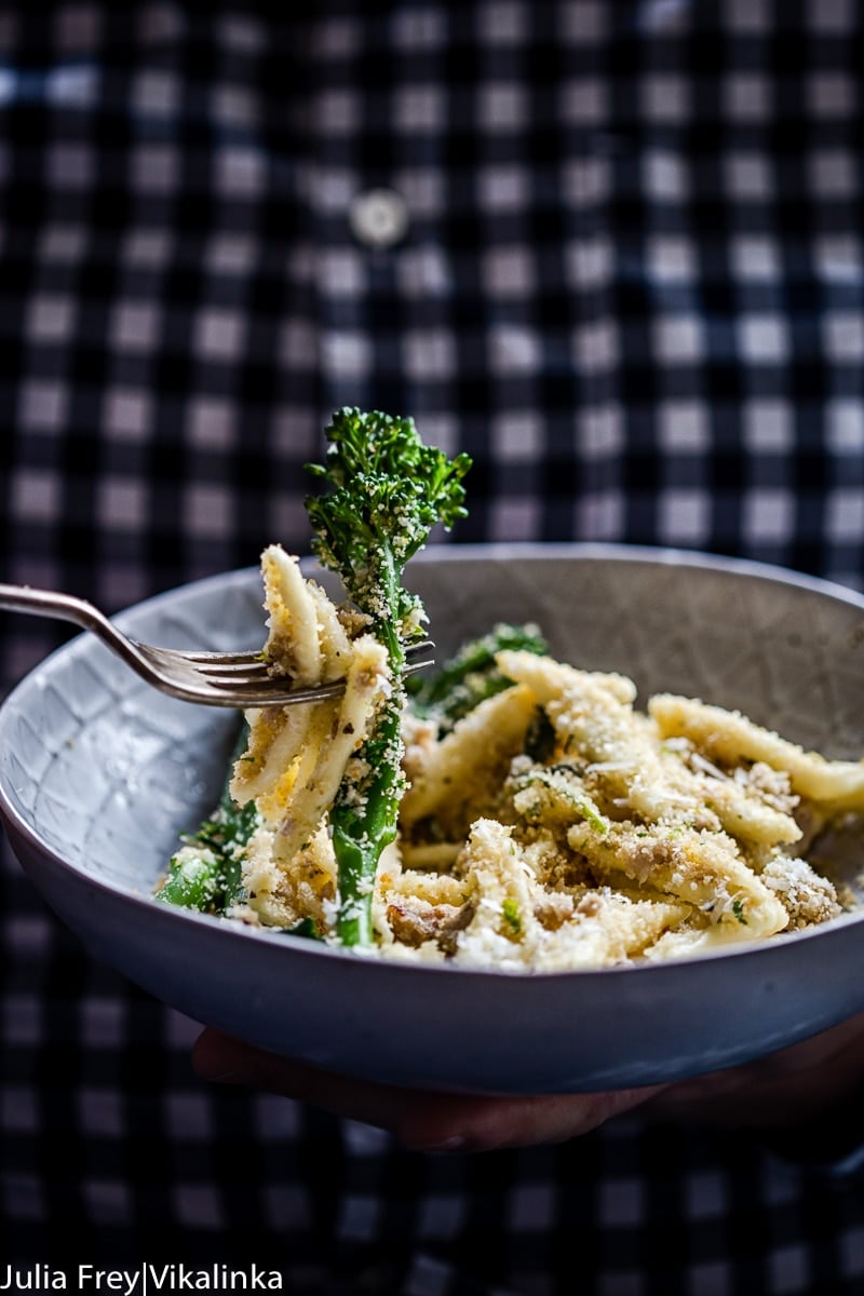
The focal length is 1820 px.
In this picture, how far from the camera is the fork tine at (259, 667)?
[A] 196 centimeters [B] 42 centimeters [C] 90 centimeters [D] 19 centimeters
[B]
Distance from the fork tine at (259, 667) to the surface at (349, 881)?
[A] 5 centimeters [B] 10 centimeters
[A]
Of the two, the surface at (525, 575) and the green broccoli at (372, 571), which one is farther back?
[A] the green broccoli at (372, 571) [B] the surface at (525, 575)
[B]
Looking at this photo, what's the depth of the surface at (396, 622)?
[A] 42 centimeters [B] 66 centimeters
[A]
ok so the surface at (152, 859) and the surface at (349, 881), which one is further away from the camera in this shot
[A] the surface at (349, 881) [B] the surface at (152, 859)
[B]
What distance separates the surface at (152, 859) from the green broccoli at (372, 571)?
[A] 5 centimeters [B] 3 centimeters [C] 11 centimeters [D] 22 centimeters
[C]
Could you work out the distance between the surface at (396, 622) and the surface at (525, 575)?
[A] 5 centimeters [B] 13 centimeters [C] 8 centimeters
[B]
